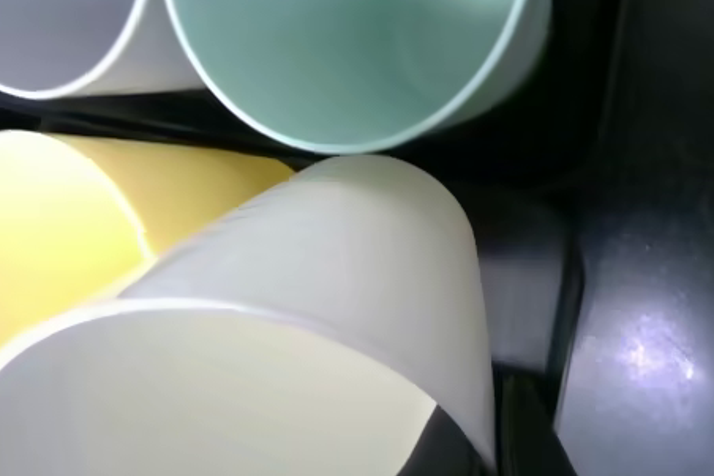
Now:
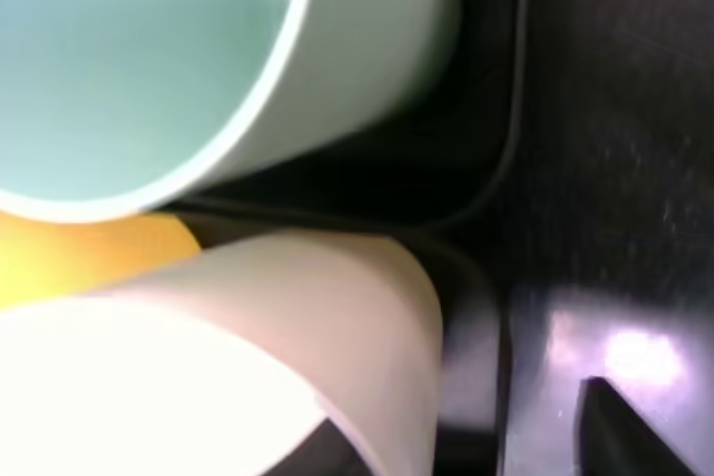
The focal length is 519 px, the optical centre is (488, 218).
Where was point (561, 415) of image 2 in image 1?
[597, 360]
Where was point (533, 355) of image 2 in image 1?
[578, 308]
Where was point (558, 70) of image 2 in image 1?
[623, 78]
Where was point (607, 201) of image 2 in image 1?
[652, 186]
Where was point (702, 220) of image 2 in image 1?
out of view
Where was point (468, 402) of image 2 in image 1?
[520, 344]
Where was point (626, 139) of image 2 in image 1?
[672, 138]
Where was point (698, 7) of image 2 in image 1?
out of view
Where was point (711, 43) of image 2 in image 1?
out of view
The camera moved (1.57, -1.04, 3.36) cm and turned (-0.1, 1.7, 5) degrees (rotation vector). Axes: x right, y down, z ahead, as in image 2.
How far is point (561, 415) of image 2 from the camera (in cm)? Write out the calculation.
Match in image 1: (597, 360)
Lens distortion: small
Without the rotation = (597, 360) rotated by (0.1, -1.7, -5) degrees = (593, 349)
Disparity in y = 349 - 415 = -66 px
Pixels from centre = 349 - 218 = 131 px
Depth = (focal length × move down - pixels from centre × move ahead) / disparity = (519 × (-1.04) - 131 × 3.36) / (-66) = (-539.76 - 440.16) / (-66) = -979.92 / (-66) = 14.8 cm
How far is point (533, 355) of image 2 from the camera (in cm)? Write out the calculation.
Match in image 1: (578, 308)
Lens distortion: small
Without the rotation = (578, 308) rotated by (0.1, -1.7, -5) degrees = (570, 299)
Disparity in y = 299 - 355 = -56 px
Pixels from centre = 299 - 218 = 81 px
Depth = (focal length × move down - pixels from centre × move ahead) / disparity = (519 × (-1.04) - 81 × 3.36) / (-56) = (-539.76 - 272.16) / (-56) = -811.92 / (-56) = 14.5 cm
